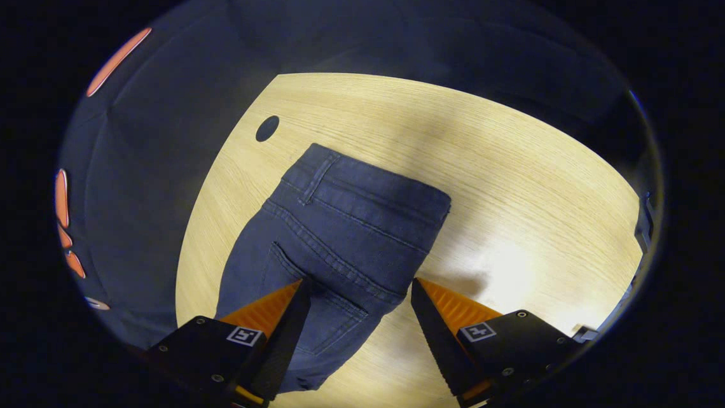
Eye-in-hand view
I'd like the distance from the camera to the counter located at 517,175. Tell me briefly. 0.152 meters, roughly.
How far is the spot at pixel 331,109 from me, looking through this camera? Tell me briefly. The spot at pixel 331,109 sits about 0.257 meters away.
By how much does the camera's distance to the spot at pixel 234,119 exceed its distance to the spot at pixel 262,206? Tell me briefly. I'd say 0.108 meters.
